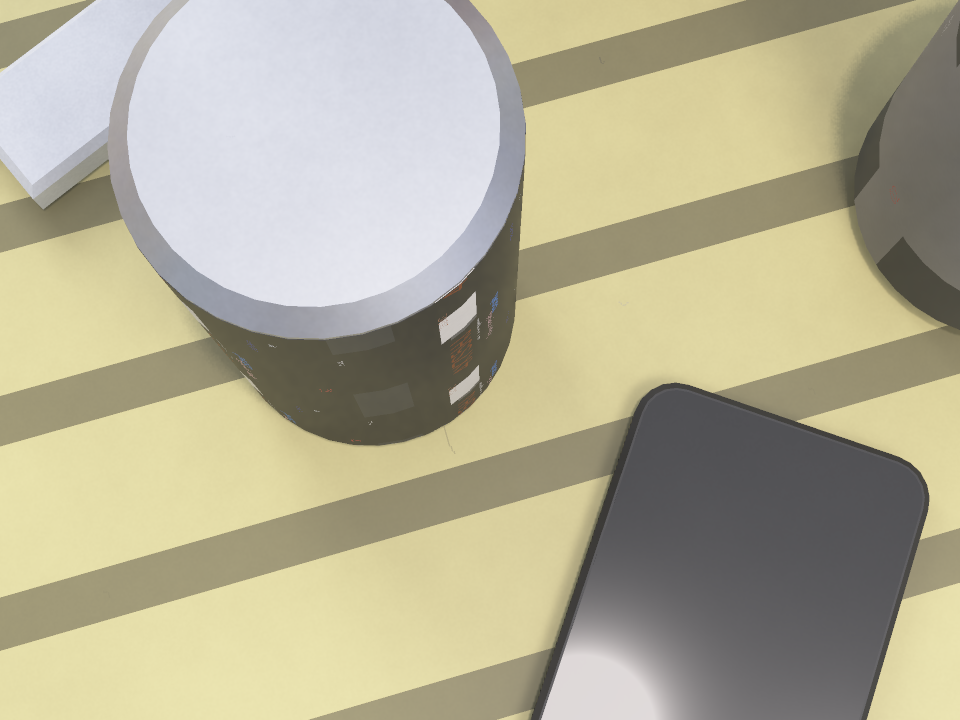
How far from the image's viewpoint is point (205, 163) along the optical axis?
0.763 ft

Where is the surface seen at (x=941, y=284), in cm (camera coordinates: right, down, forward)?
(10.0, -1.6, 32.6)

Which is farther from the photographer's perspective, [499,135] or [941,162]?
[941,162]

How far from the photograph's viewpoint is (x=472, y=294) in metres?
0.248

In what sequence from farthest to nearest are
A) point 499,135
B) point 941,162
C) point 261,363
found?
point 941,162 > point 261,363 > point 499,135

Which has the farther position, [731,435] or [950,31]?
[731,435]

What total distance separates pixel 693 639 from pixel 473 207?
13.8 cm

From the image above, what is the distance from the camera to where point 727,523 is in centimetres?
33.4

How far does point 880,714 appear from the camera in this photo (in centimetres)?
33.4

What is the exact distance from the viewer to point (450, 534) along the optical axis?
34.3cm

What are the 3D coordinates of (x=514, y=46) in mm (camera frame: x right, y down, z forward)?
(8, -76, 366)

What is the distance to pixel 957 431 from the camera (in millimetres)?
346

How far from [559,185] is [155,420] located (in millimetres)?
110

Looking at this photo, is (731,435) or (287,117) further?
(731,435)

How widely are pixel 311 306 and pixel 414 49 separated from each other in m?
0.044

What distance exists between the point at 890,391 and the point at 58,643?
198mm

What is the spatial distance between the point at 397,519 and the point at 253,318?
12.2cm

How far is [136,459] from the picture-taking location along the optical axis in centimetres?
34.7

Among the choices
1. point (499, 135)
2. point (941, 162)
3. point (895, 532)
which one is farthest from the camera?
point (895, 532)

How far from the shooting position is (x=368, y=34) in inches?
9.31

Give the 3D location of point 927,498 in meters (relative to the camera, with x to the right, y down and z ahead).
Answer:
(0.100, 0.031, 0.336)

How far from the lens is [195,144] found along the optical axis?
23.3 centimetres

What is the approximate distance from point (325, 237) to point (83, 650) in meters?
0.151
